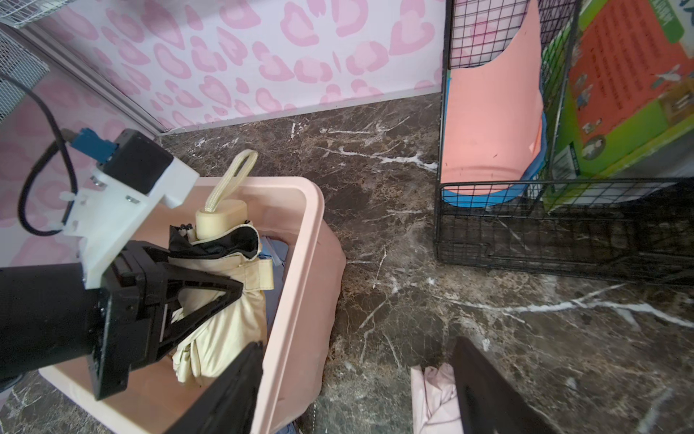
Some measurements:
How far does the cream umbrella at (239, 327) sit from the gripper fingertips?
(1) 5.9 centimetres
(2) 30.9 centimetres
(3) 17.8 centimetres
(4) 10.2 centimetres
3
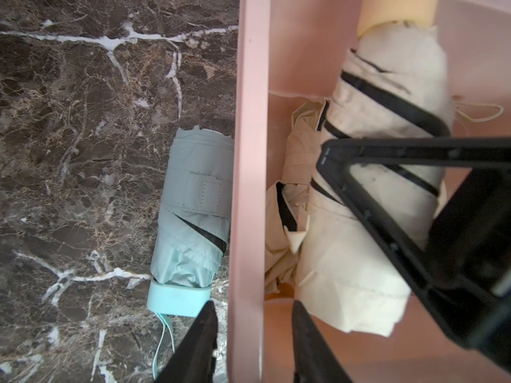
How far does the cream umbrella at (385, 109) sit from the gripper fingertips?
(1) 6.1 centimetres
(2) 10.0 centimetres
2
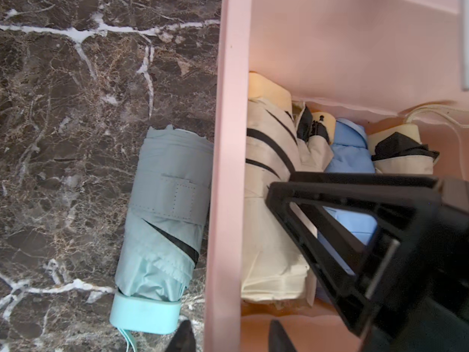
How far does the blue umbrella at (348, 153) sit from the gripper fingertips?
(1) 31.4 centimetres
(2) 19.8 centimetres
2
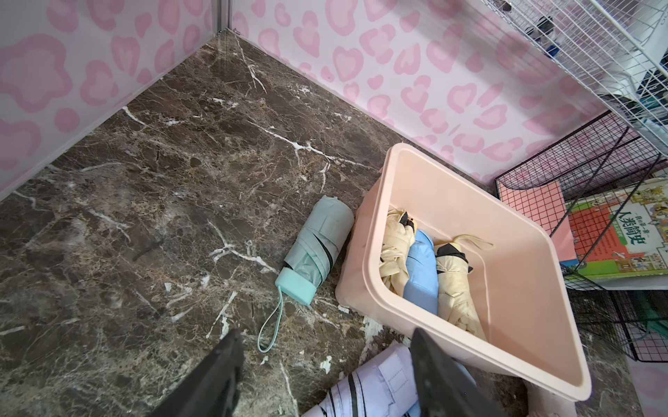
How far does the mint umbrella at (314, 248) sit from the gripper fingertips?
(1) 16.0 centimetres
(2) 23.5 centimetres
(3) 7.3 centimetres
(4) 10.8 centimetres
2
